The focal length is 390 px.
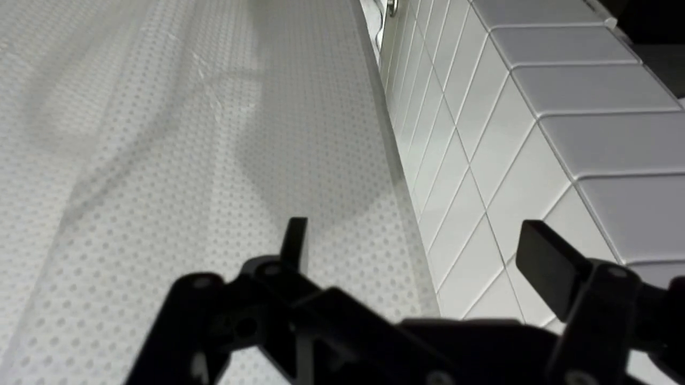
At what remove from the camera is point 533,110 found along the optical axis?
36.1 cm

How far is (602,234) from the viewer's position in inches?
11.37

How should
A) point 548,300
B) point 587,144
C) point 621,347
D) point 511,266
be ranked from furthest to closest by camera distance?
point 511,266
point 587,144
point 548,300
point 621,347

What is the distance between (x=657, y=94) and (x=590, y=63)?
0.067 meters

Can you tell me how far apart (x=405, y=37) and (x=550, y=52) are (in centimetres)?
40.1

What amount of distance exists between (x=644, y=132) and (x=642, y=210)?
8.6 centimetres

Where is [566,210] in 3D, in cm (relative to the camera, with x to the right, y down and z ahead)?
(18.4, 1.3, 32.5)

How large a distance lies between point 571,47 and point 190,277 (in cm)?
44.7

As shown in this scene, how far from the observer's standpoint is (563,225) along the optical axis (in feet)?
1.080

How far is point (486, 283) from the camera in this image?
18.62 inches

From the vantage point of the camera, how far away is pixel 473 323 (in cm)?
9.6

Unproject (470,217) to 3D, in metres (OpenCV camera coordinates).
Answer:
(0.164, 0.031, 0.513)

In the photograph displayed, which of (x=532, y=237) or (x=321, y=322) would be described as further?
(x=532, y=237)

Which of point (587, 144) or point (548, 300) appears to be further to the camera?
point (587, 144)

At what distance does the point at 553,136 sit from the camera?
341 mm

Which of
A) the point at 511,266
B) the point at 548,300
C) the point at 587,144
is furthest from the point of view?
the point at 511,266

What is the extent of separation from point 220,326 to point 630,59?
0.462 meters

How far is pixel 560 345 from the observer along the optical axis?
78 millimetres

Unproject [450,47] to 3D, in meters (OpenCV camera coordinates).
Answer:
(0.147, -0.206, 0.549)

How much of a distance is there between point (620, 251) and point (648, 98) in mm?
174

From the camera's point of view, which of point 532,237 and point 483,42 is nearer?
point 532,237

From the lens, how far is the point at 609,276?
113 mm

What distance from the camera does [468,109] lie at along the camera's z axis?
502 millimetres
